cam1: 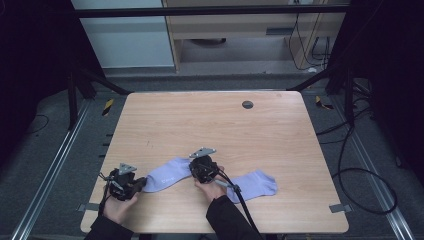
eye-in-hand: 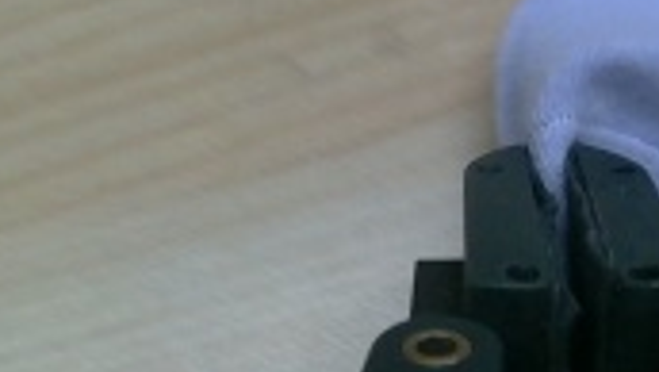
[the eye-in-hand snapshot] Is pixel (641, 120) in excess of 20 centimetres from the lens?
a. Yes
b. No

b. No

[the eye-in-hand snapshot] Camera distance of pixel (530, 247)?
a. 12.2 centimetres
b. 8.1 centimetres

b. 8.1 centimetres

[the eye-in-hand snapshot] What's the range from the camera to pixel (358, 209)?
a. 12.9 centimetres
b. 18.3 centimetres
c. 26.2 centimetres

a. 12.9 centimetres

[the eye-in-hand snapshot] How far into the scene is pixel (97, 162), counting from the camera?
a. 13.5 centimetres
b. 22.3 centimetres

a. 13.5 centimetres

